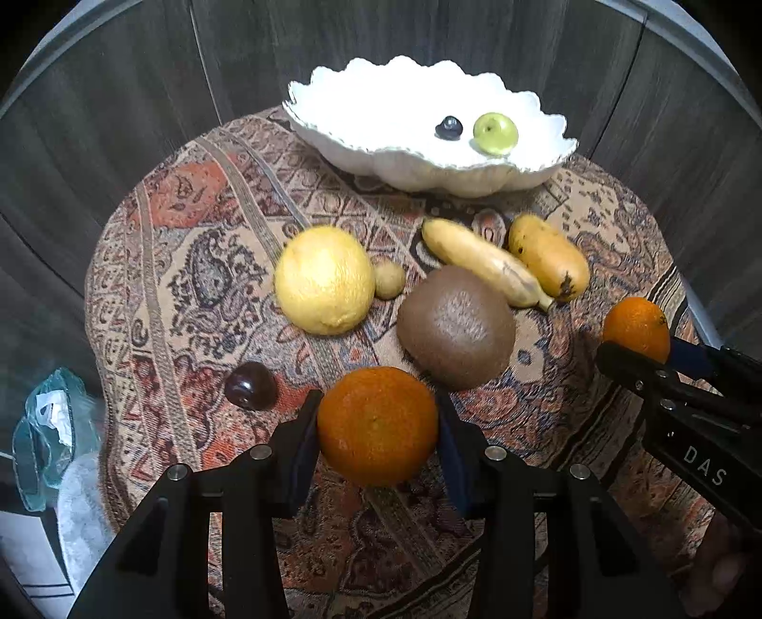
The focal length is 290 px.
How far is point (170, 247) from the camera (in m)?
0.201
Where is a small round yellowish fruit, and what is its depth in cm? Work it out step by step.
Position in the image: (389, 280)
Opposite edges: (389, 260), (391, 299)
Apparent size = √((391 - 389)² + (299 - 260)²) = 39 px
Real size ≈ 2.4 cm
Distance from the camera = focal length · real size / apparent size = 290 · 2.4 / 39 = 17.8 cm
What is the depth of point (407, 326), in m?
0.141
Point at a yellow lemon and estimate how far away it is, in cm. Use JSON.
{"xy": [324, 280], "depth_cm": 13.4}
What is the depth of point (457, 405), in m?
0.155
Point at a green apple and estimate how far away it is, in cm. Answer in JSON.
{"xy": [496, 134], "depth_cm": 22.6}
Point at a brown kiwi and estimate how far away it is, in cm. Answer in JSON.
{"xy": [456, 326], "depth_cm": 13.0}
